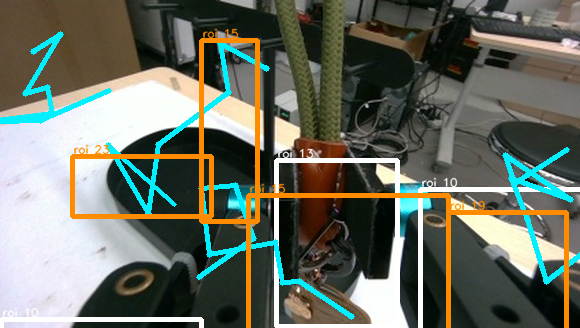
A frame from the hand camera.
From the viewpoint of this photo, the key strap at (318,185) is 8.4 centimeters away.
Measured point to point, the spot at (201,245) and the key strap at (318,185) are 3.5 centimeters apart.
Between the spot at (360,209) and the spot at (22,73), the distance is 186.0 centimeters.
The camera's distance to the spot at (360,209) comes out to 7.7 centimeters.
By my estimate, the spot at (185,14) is 28.2 centimeters from the camera.
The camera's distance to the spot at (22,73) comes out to 137.4 centimeters.
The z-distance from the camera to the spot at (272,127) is 30.2 centimeters.
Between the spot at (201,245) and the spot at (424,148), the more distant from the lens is the spot at (424,148).
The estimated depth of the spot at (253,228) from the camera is 6.2 centimeters.
